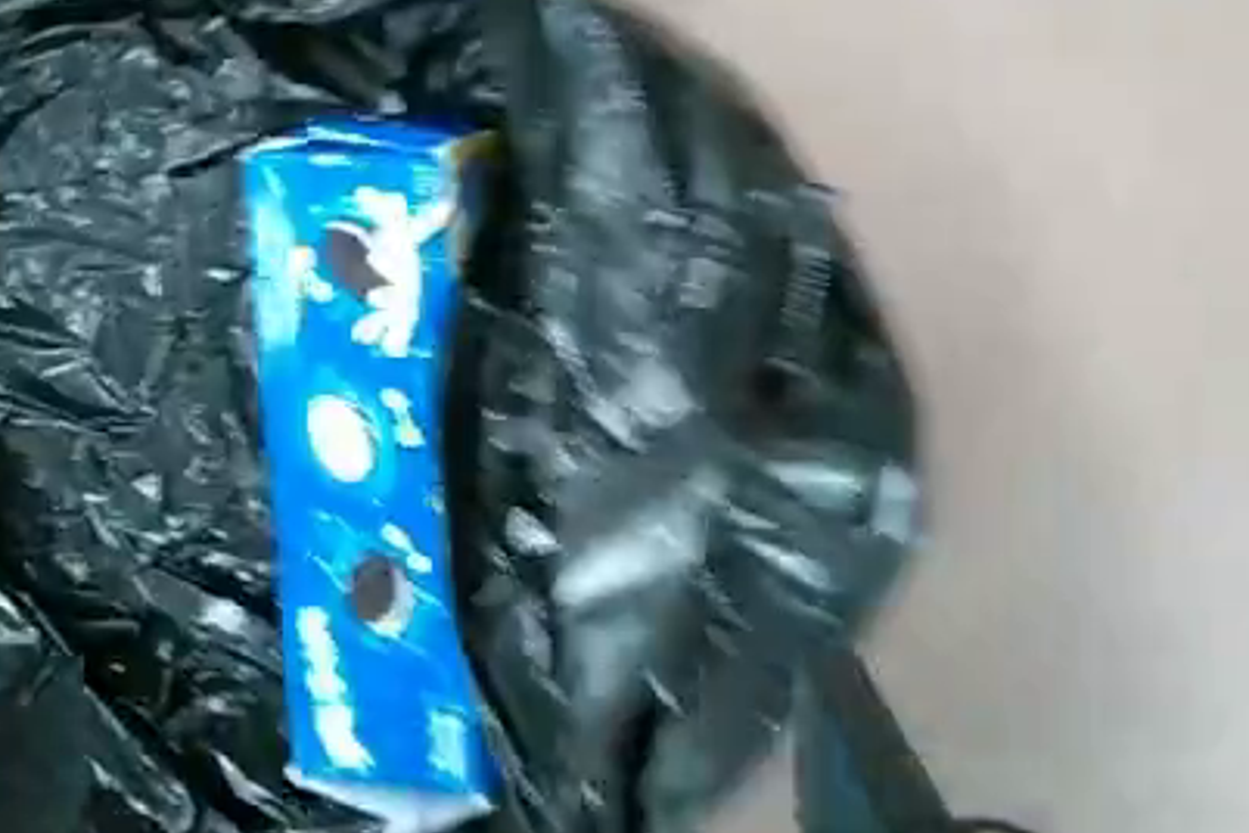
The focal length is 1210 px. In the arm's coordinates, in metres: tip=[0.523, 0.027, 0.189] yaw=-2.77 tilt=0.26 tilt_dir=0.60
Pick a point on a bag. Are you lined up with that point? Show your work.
Bag: pixel (69, 446)
Spot straight below the gripper: (583, 458)
Offset right in the image ≈ -0.194 m
Offset up in the image ≈ -0.049 m
Image right, in the arm's axes = (cos(yaw), sin(yaw)) = (cos(-2.77), sin(-2.77)) = (-0.932, -0.363)
Image up, in the arm's axes = (-sin(yaw), cos(yaw)) = (0.363, -0.932)
Move = offset right · image right + offset up · image up = -0.194 · (-0.932, -0.363) + (-0.049) · (0.363, -0.932) = (0.163, 0.116) m
Goal = tip + move = (0.523, 0.027) + (0.163, 0.116) = (0.686, 0.143) m
Length of the move = √(0.163² + 0.116²) = 0.200 m
Lined up (within 0.02 m)? 0.200 ≥ 0.02, so no
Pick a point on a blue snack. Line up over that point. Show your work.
Blue snack: pixel (368, 508)
Spot straight below the gripper: (583, 458)
Offset right in the image ≈ -0.065 m
Offset up in the image ≈ -0.035 m
Image right, in the arm's axes = (cos(yaw), sin(yaw)) = (cos(-2.77), sin(-2.77)) = (-0.932, -0.363)
Image up, in the arm's axes = (-sin(yaw), cos(yaw)) = (0.363, -0.932)
Move = offset right · image right + offset up · image up = -0.065 · (-0.932, -0.363) + (-0.035) · (0.363, -0.932) = (0.048, 0.056) m
Goal = tip + move = (0.523, 0.027) + (0.048, 0.056) = (0.571, 0.083) m
Length of the move = √(0.048² + 0.056²) = 0.074 m
Lined up to begin with (within 0.02 m)? 0.074 ≥ 0.02, so no
